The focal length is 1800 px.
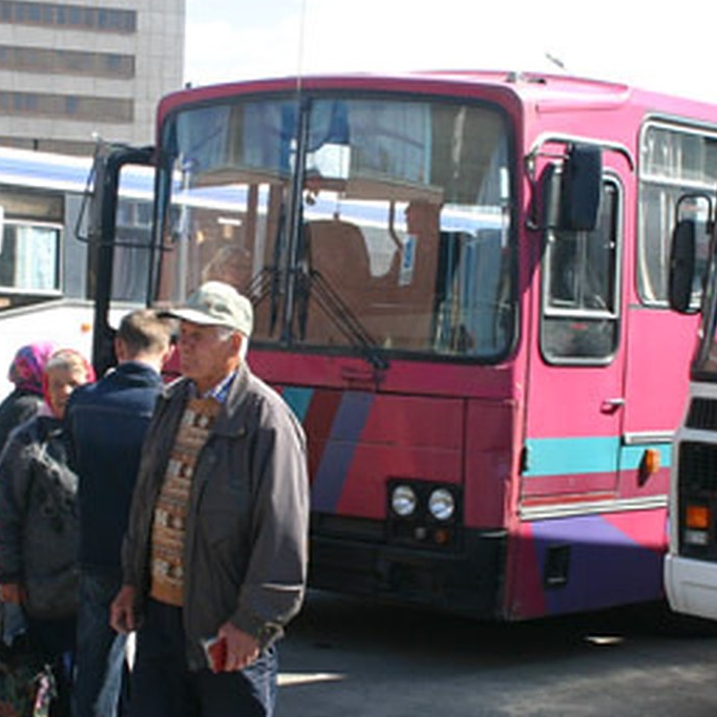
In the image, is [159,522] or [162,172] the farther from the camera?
[162,172]

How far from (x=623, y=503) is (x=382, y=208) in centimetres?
210

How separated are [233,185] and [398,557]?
7.66 feet

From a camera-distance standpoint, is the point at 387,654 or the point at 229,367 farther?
the point at 387,654

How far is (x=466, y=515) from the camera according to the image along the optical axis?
8948 millimetres

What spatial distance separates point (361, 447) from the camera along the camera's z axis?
9275 mm

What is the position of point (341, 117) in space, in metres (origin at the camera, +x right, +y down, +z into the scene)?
(-0.09, -1.28, 9.59)

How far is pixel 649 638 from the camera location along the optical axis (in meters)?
10.3

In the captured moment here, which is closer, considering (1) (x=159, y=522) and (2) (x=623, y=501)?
(1) (x=159, y=522)

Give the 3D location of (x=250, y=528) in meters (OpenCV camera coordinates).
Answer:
(-0.31, 0.49, 5.16)

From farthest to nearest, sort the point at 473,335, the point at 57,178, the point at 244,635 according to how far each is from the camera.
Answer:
1. the point at 57,178
2. the point at 473,335
3. the point at 244,635

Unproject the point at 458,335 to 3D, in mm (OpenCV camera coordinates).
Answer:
(501, -116, 9055)

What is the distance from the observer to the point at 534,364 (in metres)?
9.03

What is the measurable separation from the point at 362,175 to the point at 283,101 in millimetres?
730

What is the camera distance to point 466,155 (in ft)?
30.0

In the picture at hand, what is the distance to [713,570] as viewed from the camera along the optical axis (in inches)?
306

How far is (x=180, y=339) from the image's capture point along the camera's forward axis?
17.7 ft

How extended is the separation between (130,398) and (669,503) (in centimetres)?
325

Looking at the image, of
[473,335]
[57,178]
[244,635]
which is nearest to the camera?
[244,635]

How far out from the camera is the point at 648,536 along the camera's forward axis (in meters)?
10.0

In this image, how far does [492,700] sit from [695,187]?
11.5 feet

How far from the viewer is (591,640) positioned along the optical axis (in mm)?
10190

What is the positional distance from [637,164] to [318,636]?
315 cm
